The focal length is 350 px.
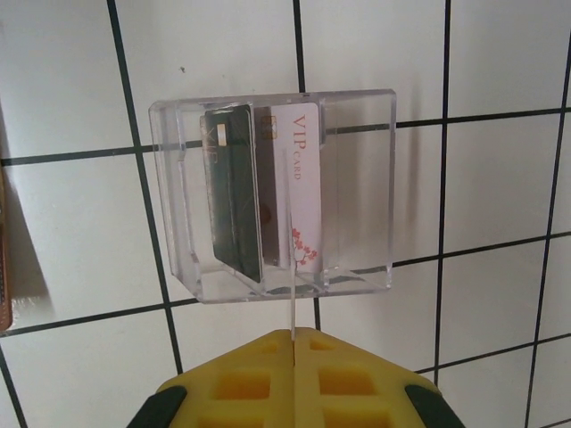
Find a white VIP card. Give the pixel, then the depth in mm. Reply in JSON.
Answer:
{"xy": [303, 178], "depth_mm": 177}

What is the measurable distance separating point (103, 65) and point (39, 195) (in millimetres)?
81

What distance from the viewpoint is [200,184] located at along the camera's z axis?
0.700 feet

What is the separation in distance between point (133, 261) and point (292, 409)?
187 mm

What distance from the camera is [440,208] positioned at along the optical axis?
258 mm

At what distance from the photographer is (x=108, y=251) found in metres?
0.212

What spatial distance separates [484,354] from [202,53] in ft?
1.057

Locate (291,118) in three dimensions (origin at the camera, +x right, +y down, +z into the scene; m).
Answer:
(0.003, -0.047, 0.168)

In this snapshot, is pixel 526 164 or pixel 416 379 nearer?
pixel 416 379

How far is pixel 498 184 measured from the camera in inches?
10.40

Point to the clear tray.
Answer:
(366, 178)

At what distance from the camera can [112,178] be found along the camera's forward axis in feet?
0.666

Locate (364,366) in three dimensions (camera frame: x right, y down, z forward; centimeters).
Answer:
(1.6, 2.9, 6.9)

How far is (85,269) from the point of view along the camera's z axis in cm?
21.1

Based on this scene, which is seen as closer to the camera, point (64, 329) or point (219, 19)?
point (219, 19)

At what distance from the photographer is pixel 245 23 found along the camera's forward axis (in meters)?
0.199

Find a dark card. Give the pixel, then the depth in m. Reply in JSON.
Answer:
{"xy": [234, 187], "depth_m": 0.184}

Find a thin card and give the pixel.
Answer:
[293,303]

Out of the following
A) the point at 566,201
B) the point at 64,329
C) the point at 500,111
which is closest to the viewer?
the point at 64,329

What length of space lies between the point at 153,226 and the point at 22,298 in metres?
0.087

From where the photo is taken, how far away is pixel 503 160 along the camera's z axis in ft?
0.854
